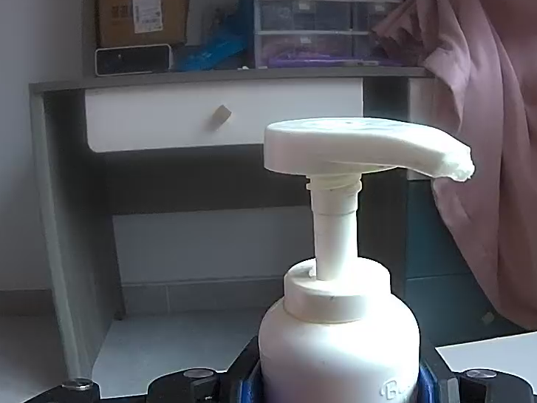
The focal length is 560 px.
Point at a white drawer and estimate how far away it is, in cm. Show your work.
Pixel: (179, 113)
Endpoints: (86, 121), (362, 104)
Span in pixels = √((362 - 86)² + (121 - 104)²) = 277 px
True span ≈ 61.2 cm
Distance = focal length × true span / span in pixels = 560 × 61.2 / 277 = 123.7 cm
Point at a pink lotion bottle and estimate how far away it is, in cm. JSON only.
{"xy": [339, 344], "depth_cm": 10.8}
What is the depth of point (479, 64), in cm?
124.7
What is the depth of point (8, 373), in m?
1.361
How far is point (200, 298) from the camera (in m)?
1.922
